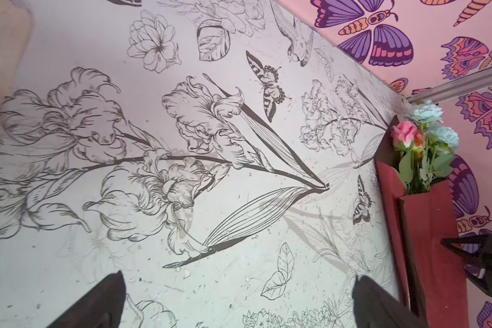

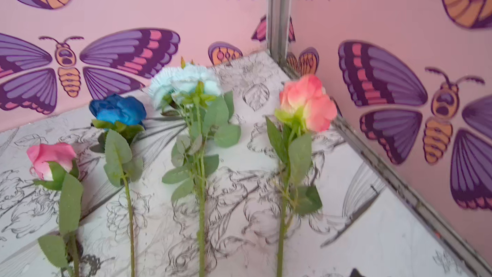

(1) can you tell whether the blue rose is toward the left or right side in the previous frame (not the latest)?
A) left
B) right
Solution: B)
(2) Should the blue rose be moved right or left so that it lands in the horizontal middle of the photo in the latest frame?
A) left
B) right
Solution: B)
